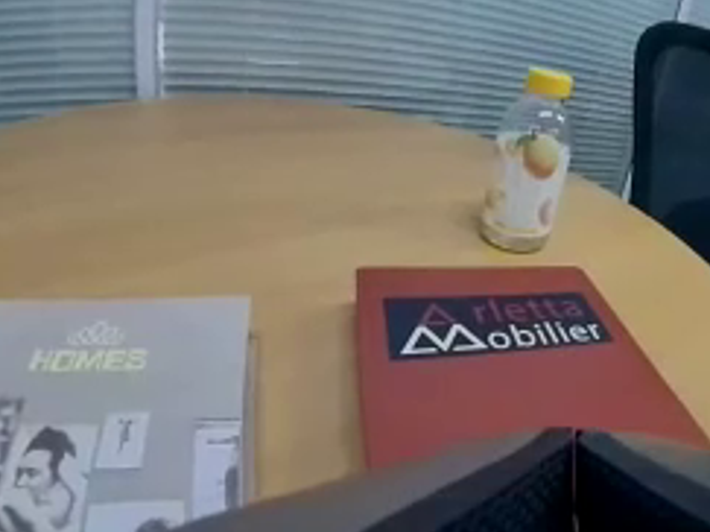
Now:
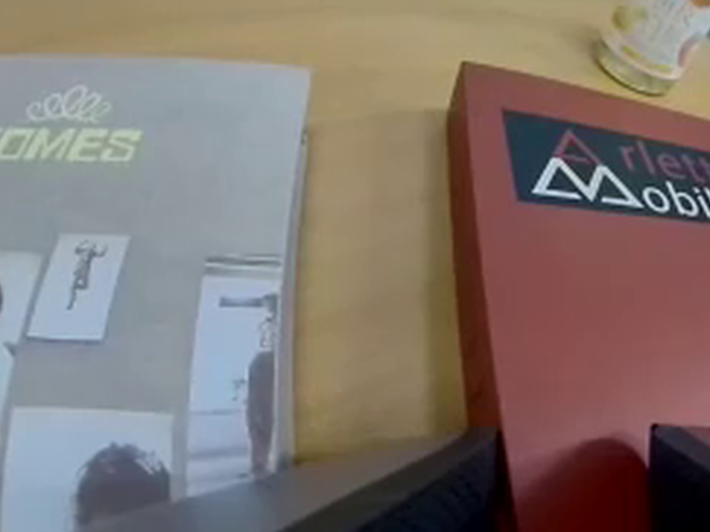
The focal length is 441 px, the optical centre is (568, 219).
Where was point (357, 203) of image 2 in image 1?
[292, 379]
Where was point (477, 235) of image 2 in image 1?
[353, 388]
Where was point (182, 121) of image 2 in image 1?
[171, 338]
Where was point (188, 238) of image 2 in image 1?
[184, 408]
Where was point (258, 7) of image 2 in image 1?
[211, 239]
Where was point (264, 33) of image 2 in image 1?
[218, 261]
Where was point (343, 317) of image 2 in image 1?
[285, 454]
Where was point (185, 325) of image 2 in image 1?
[187, 455]
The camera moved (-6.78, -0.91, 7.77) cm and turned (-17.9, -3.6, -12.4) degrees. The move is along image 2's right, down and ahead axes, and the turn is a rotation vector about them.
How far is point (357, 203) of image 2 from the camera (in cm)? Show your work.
Same point in image 1: (292, 379)
Lens distortion: too large to triangulate
Estimated depth ~ 16.6 cm
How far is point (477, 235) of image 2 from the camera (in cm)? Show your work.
Same point in image 1: (353, 388)
Lens distortion: too large to triangulate
Estimated depth ~ 13.2 cm
